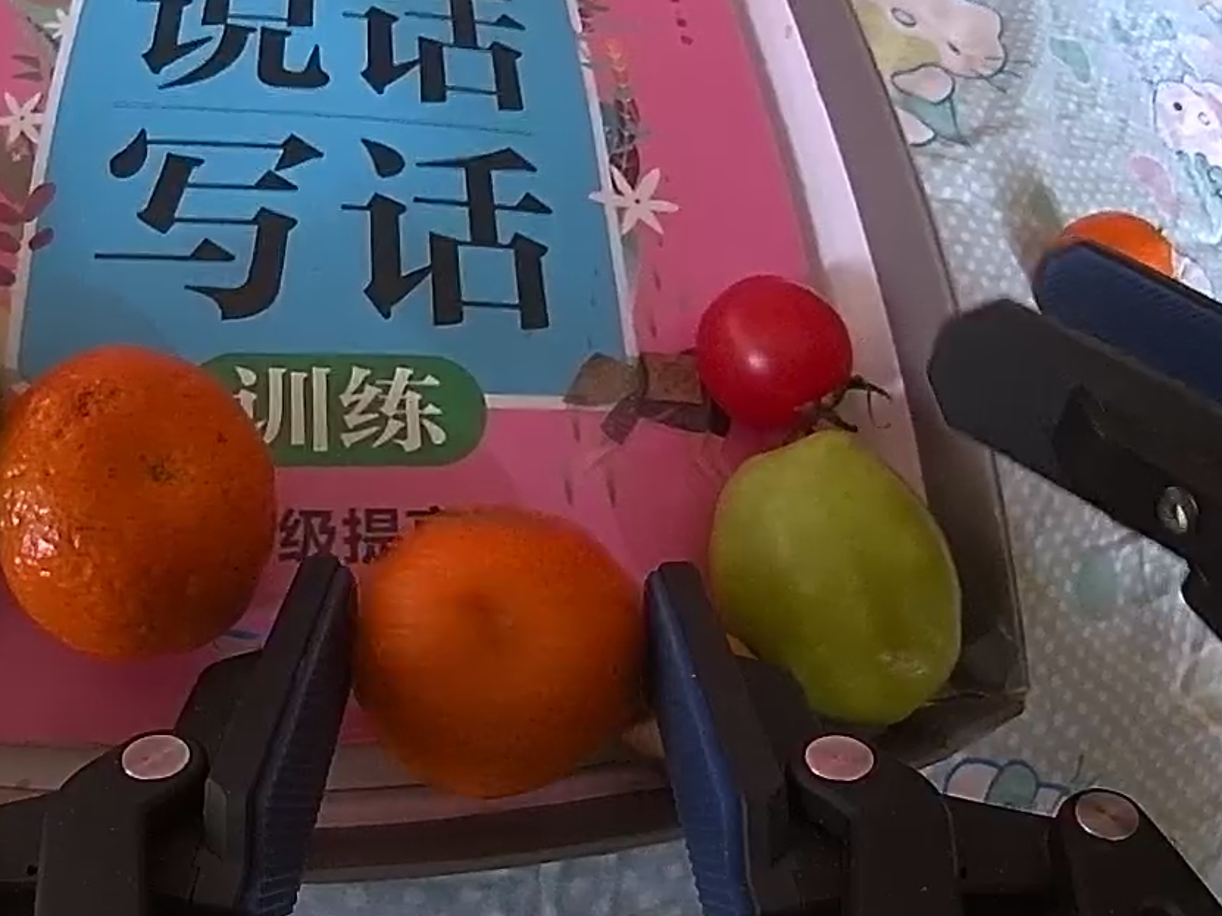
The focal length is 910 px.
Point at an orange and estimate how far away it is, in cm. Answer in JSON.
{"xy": [499, 647], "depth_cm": 9.9}
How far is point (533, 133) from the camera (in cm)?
18.5
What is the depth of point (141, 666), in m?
0.123
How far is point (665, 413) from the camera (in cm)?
16.9
